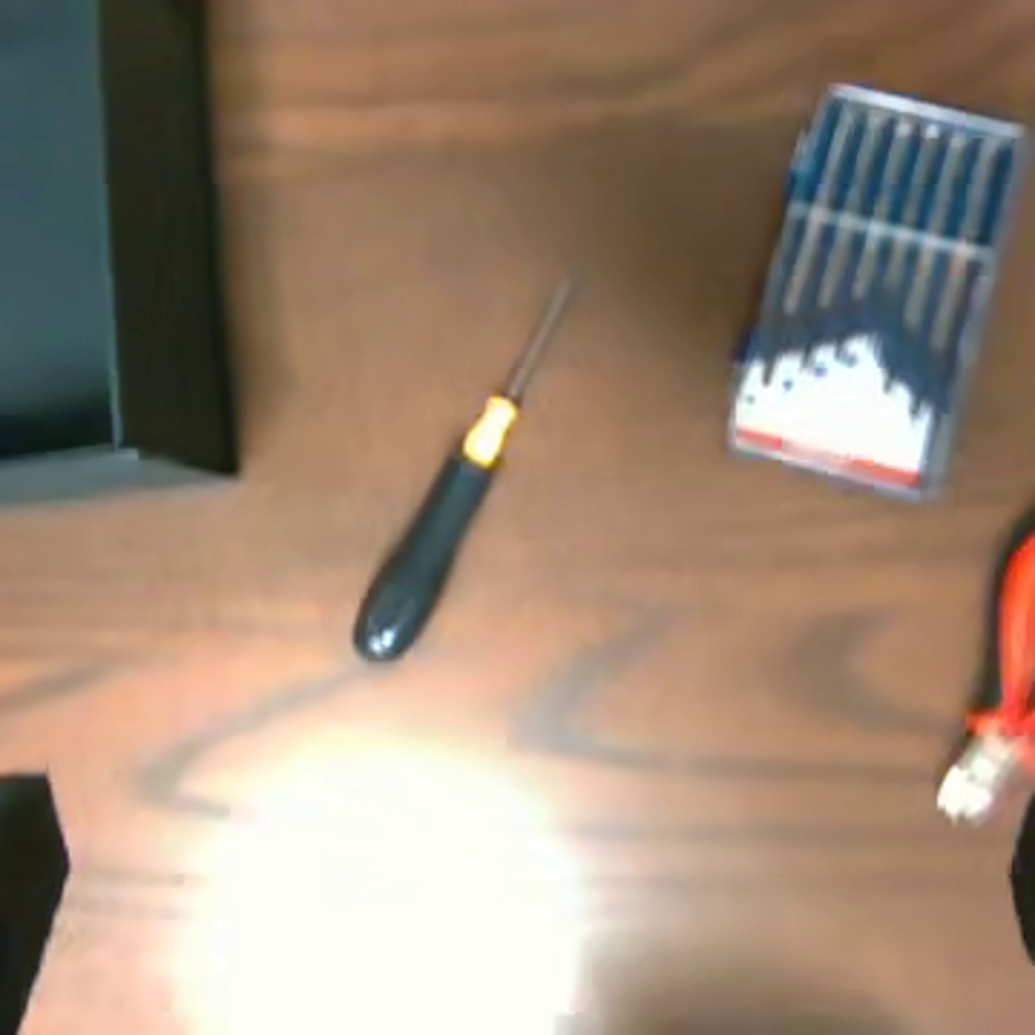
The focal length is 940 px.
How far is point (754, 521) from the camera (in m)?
0.321
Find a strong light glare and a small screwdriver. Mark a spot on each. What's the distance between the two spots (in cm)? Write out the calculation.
Strong light glare: at (392, 863), depth ≈ 32.2 cm
Small screwdriver: at (449, 487), depth ≈ 31.8 cm
Difference in the image plane ≈ 13.2 cm
Depth difference = 32.2 - 31.8 = 0.4 cm
Straight-line distance = √(difference in the image plane² + depth difference²) = √(13.2² + 0.4²) = 13.2 cm
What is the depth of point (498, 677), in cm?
32.5
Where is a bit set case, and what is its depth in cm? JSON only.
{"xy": [869, 288], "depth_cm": 32.2}
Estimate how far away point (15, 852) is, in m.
0.089
